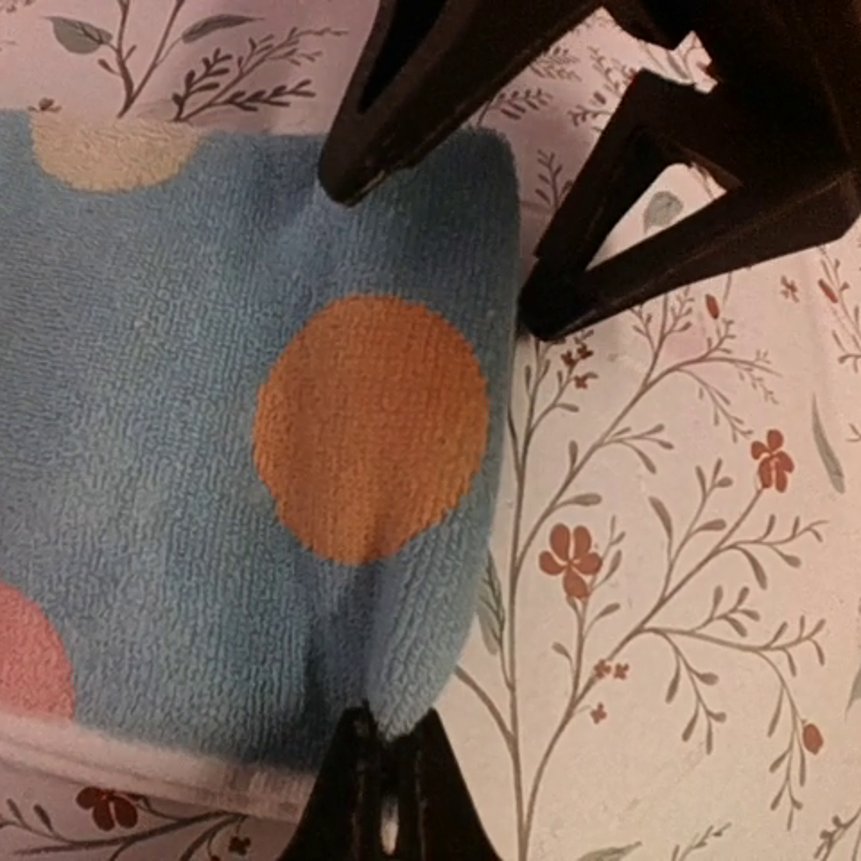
Prompt: State whether the towel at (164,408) appears left or right of the gripper.
Response: left

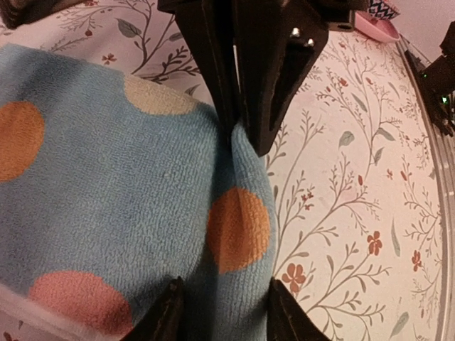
Prompt: State whether the towel at (129,195) appears left or right of the gripper.
Response: left

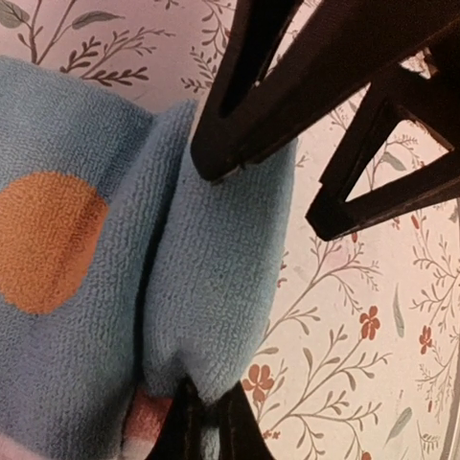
Prompt: State whether the towel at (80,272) appears left or right of the gripper.
Response: left

